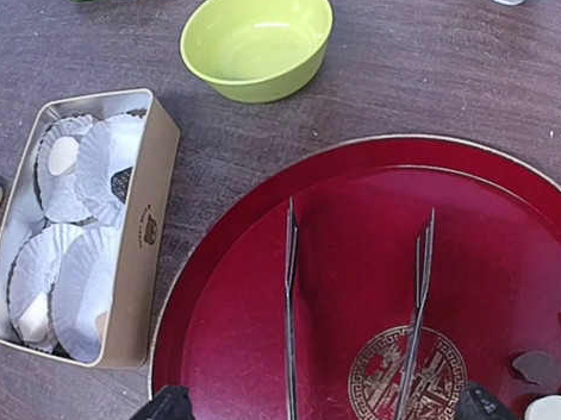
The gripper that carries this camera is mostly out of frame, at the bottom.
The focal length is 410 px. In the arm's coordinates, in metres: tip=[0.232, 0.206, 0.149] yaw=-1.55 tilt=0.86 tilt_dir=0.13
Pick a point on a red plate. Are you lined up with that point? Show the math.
Red plate: pixel (521, 254)
Going straight down, the gripper lands at: (350, 385)
Gap right in the image ~ 0.113 m
Gap up in the image ~ 0.072 m
Image right, in the arm's axes = (cos(yaw), sin(yaw)) = (cos(-1.55), sin(-1.55)) = (0.021, -1.000)
Image up, in the arm's axes = (-sin(yaw), cos(yaw)) = (1.000, 0.021)
Move = gap right * image right + gap up * image up = 0.113 * (0.021, -1.000) + 0.072 * (1.000, 0.021) = (0.074, -0.111) m
Goal = tip + move = (0.232, 0.206) + (0.074, -0.111) = (0.306, 0.095) m
Length of the move = sqrt(0.074**2 + (-0.111)**2) = 0.133 m
Lined up (within 0.02 m)? 0.133 >= 0.02, so no
